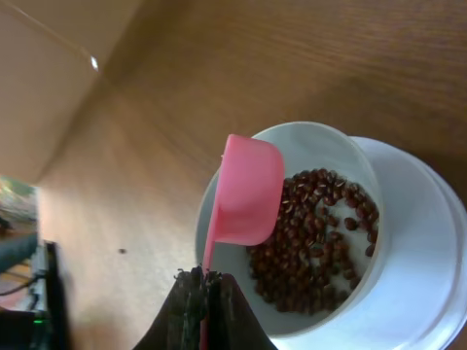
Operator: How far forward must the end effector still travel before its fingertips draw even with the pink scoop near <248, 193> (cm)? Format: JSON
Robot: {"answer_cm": 2.7}
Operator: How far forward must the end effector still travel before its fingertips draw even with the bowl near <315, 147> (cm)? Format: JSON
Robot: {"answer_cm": 11.3}
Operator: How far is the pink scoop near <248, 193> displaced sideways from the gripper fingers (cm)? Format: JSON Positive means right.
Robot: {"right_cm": 1.3}
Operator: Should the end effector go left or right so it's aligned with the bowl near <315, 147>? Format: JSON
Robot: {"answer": "right"}
